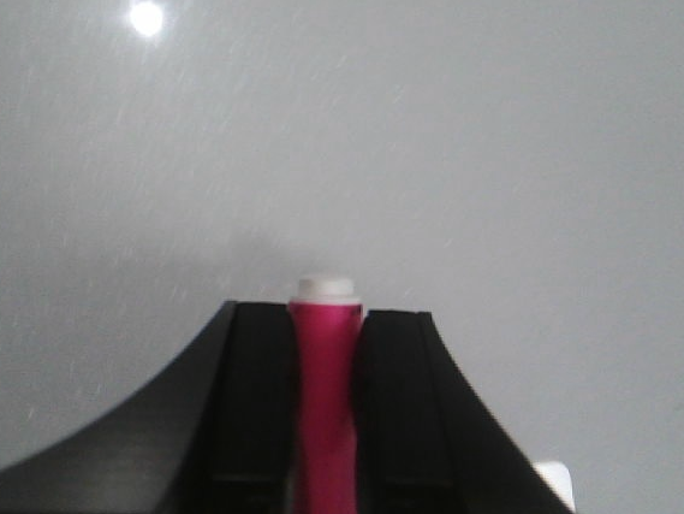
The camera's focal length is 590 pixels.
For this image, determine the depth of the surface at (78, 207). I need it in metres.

It's 0.139 m away.

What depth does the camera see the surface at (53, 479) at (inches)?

Estimated at 2.5 in.

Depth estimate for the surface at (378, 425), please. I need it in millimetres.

I'd say 83 mm.

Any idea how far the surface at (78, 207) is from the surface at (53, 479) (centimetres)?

About 8.8 cm.

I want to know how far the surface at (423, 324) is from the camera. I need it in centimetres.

The camera is 11.2 cm from the surface at (423, 324).

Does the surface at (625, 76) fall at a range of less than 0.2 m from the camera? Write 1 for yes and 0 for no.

1

